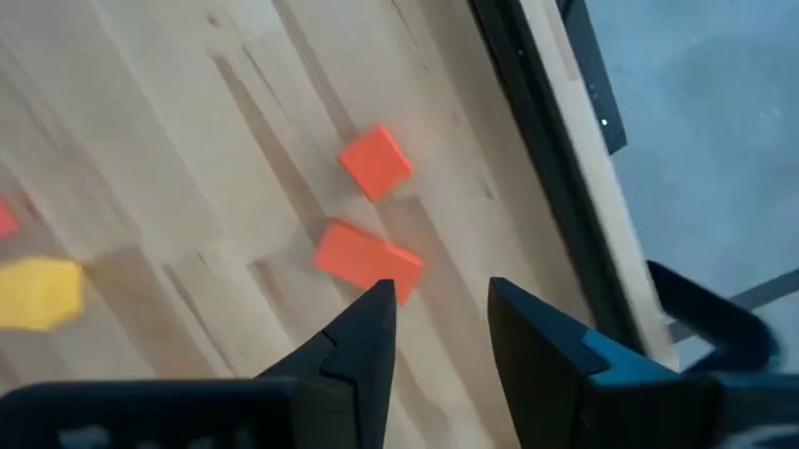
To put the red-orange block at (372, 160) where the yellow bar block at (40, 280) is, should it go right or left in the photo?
Left
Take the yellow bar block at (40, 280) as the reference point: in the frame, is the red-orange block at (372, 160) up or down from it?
Up
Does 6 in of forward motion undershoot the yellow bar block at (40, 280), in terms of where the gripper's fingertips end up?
Nope
